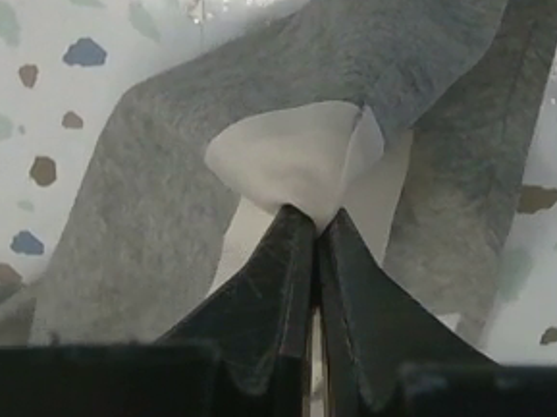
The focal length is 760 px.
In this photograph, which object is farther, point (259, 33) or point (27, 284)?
point (27, 284)

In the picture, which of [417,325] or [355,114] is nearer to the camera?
[417,325]

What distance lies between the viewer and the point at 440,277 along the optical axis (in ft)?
0.870

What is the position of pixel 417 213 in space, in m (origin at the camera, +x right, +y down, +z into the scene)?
(0.047, 0.001, 0.255)

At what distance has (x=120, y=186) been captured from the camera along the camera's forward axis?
11.86 inches

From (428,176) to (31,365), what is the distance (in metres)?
0.219

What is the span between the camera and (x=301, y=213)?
0.136 meters

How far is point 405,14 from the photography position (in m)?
0.201

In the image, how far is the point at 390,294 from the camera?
98 millimetres

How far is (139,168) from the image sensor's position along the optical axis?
29.3cm

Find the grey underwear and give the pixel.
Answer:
(347, 85)

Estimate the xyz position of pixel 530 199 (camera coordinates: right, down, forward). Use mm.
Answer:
(82, -3, 241)

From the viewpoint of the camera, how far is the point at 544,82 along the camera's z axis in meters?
0.218

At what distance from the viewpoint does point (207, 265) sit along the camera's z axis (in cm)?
30.1

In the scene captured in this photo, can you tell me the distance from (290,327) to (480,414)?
0.185 feet

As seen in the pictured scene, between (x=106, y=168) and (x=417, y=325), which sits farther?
(x=106, y=168)

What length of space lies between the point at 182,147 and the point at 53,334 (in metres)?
0.122

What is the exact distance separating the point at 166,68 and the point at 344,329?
0.200 m
